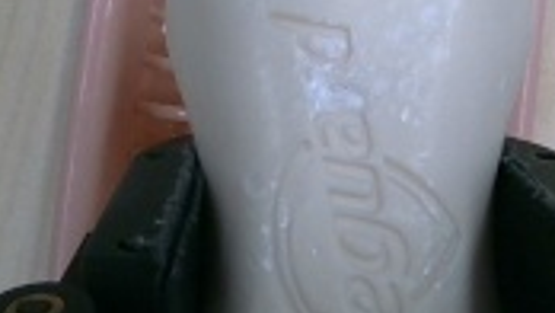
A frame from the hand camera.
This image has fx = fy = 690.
**Please report the distance between the lens and point 125,151.**
About 13.9 centimeters

**Which sits further from the lens, point 129,7 or point 307,196?**
Point 129,7

**Looking at this photo, what's the depth of point 291,193?**
About 7.4 centimeters

**From this vantage point, how far off is point 444,273?**
About 7.5 centimeters

**how far away is point 263,202 from point 125,151**
About 7.1 centimeters

**Estimate the distance between the camera and point 263,202.**
About 7.5 centimeters

**Depth to point 371,199, please.**
About 7.4 centimeters

